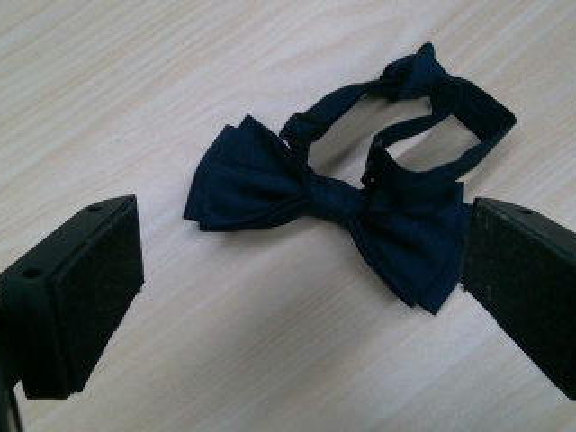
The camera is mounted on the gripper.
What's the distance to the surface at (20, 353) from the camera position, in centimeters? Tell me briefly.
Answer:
About 6.5 cm.
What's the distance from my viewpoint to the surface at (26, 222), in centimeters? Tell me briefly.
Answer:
18.1 cm.
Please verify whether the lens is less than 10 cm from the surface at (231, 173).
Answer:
nope
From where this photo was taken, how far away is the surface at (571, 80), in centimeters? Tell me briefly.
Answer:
Close to 17.9 cm.
